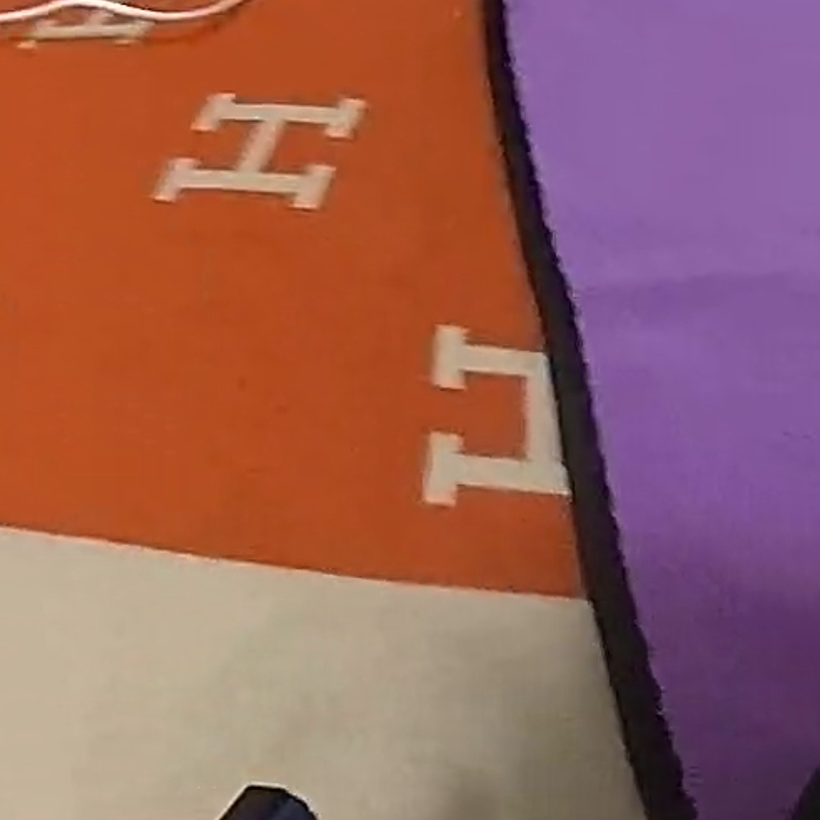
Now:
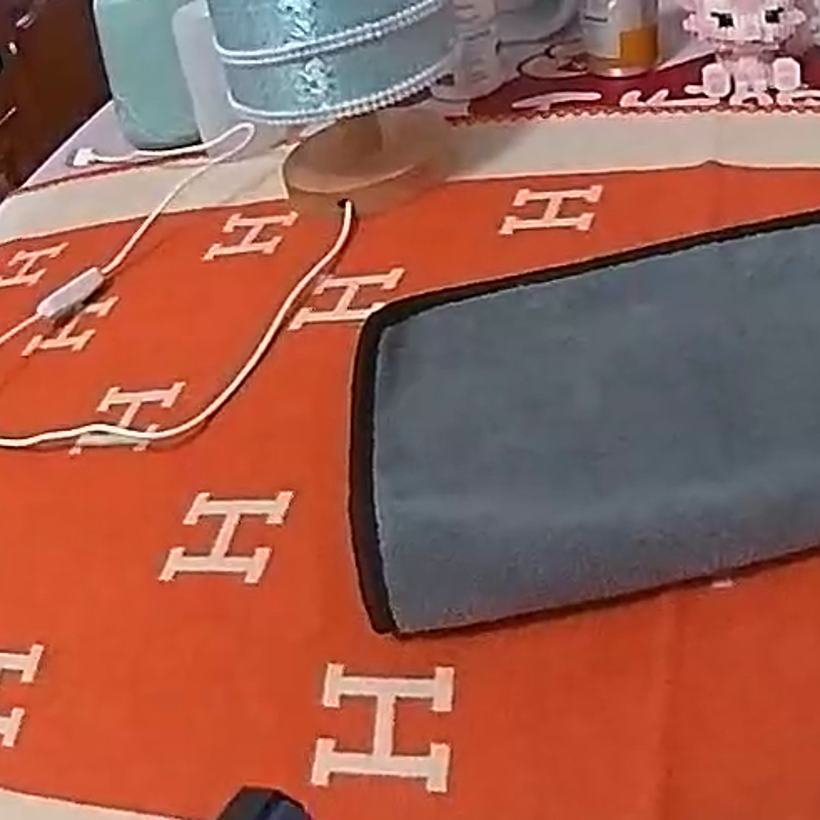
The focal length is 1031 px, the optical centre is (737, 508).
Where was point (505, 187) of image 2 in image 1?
out of view
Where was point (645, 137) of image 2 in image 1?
out of view
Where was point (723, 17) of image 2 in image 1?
out of view
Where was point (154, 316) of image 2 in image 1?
out of view
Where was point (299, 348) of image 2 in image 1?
out of view
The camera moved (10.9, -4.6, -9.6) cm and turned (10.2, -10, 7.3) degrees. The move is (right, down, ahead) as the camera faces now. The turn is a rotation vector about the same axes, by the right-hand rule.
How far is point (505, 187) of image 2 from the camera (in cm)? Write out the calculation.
In image 1: out of view, so can't triangulate
Estimated depth ≈ 52.9 cm
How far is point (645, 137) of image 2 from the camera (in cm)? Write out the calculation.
In image 1: out of view, so can't triangulate
Estimated depth ≈ 55.7 cm
